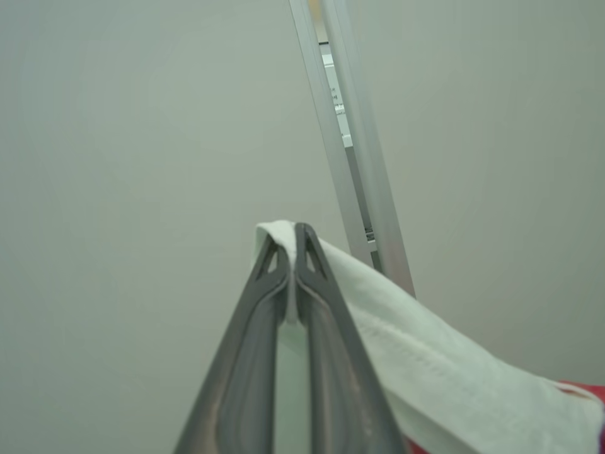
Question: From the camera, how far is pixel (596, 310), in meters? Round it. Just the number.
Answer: 0.52

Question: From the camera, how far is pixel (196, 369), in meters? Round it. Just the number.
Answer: 0.38

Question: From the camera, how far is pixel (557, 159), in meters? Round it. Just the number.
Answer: 0.52

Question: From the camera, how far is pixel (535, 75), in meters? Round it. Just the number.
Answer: 0.52

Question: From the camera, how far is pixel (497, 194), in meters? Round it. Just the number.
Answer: 0.49

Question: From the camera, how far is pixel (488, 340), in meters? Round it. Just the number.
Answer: 0.48

